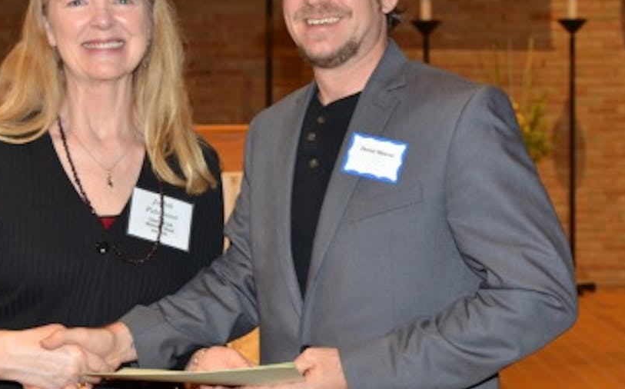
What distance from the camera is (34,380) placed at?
197cm

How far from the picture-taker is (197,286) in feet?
7.33

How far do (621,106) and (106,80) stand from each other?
968 cm

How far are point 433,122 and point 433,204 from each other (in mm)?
133

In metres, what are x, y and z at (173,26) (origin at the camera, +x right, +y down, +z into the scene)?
(-0.26, -0.32, 2.39)

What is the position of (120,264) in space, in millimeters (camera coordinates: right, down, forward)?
(-332, 120, 2174)

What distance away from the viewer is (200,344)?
218 cm

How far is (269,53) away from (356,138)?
765cm

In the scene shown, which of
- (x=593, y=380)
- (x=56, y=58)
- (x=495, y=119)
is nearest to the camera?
(x=495, y=119)

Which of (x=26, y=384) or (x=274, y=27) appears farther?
(x=274, y=27)

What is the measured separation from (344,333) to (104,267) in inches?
18.2

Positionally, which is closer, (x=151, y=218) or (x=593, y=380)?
(x=151, y=218)

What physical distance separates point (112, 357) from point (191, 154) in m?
0.44

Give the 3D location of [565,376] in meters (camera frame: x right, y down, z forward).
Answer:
(1.40, 1.01, 7.00)

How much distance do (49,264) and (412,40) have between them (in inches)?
377

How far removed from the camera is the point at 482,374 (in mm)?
1846

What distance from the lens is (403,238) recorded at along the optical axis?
193 cm

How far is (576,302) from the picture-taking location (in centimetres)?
185

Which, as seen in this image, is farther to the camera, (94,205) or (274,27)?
(274,27)

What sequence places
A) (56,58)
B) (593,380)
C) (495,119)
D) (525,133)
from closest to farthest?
(495,119) → (56,58) → (593,380) → (525,133)

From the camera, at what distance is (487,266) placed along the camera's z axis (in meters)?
1.84

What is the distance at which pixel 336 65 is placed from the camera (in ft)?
6.86

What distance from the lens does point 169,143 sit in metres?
2.35
